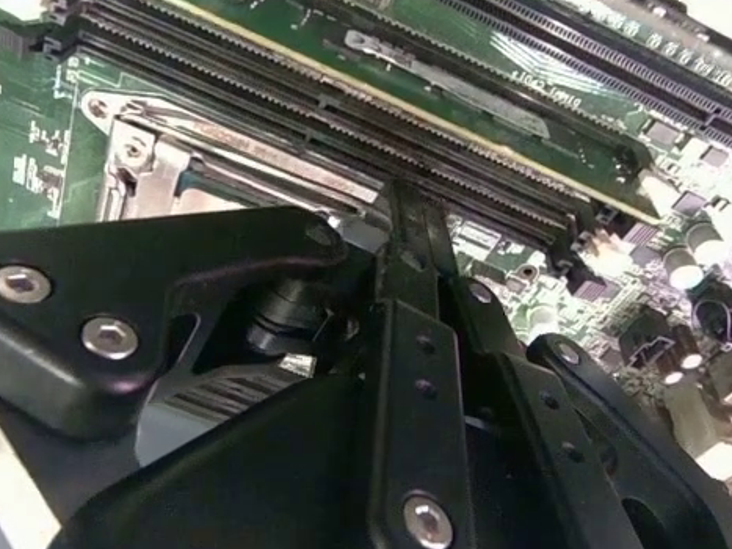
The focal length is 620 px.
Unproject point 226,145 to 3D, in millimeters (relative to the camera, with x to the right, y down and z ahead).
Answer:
(-37, -35, 164)

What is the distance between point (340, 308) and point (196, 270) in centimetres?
3.3

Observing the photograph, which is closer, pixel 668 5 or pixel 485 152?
pixel 668 5

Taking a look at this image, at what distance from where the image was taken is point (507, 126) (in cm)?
12.9

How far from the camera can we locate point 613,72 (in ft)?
0.435

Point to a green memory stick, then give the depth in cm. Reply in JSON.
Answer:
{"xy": [334, 32], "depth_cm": 12.6}

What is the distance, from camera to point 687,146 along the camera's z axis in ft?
0.487

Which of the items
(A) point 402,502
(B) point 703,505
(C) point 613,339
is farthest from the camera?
(C) point 613,339

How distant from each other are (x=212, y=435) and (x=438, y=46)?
0.345 ft

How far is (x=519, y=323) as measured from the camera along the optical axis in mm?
195

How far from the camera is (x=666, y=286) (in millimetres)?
179

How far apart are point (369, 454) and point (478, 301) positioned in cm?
5.9

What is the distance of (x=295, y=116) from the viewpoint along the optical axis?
0.156 metres

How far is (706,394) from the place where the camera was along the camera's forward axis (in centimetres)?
19.1

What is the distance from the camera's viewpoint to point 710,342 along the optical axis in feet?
0.625

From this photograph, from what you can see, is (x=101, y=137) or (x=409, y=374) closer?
(x=409, y=374)

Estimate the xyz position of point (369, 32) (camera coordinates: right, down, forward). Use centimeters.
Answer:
(0.1, -5.2, 13.2)

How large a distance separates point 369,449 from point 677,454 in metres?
0.061
